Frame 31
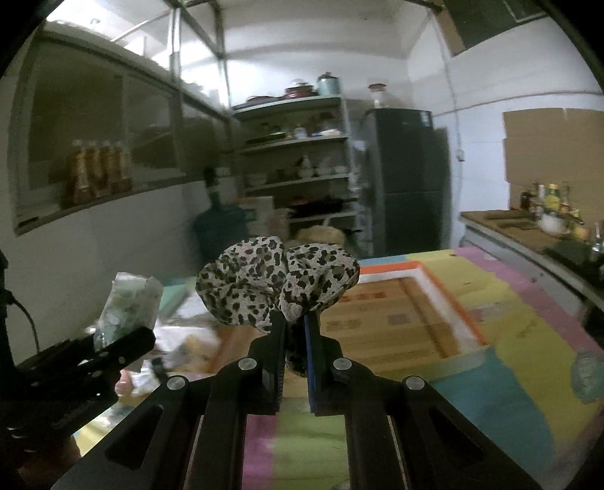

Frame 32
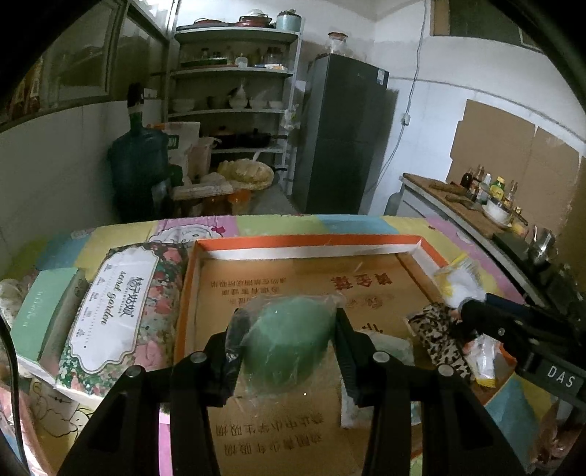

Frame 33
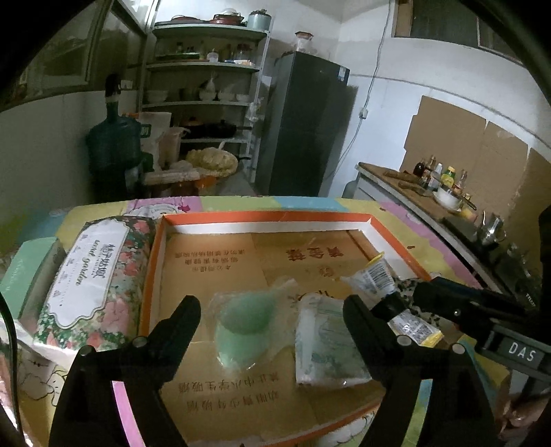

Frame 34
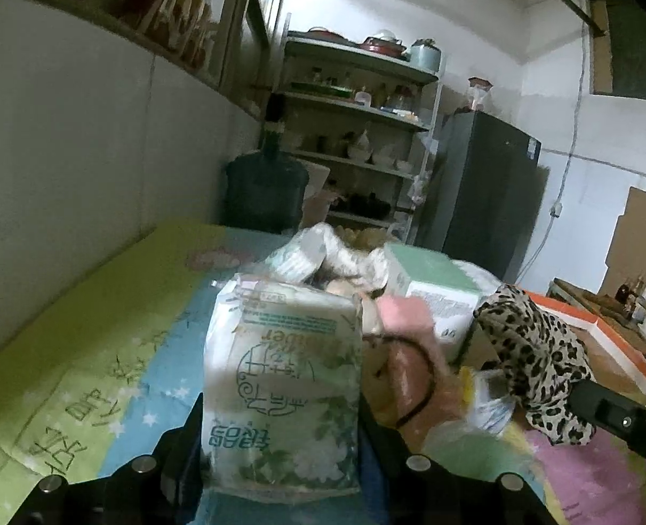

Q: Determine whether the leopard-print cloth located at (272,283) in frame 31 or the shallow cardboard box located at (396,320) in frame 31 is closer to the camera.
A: The leopard-print cloth
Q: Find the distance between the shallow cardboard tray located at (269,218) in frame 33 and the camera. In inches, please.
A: 10.2 inches
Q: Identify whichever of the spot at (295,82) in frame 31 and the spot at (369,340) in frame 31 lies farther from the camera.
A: The spot at (295,82) in frame 31
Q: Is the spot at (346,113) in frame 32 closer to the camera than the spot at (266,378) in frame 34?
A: No
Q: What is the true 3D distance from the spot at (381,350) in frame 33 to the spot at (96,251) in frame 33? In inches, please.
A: 7.4 inches
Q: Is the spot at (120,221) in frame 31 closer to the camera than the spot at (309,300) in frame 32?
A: No
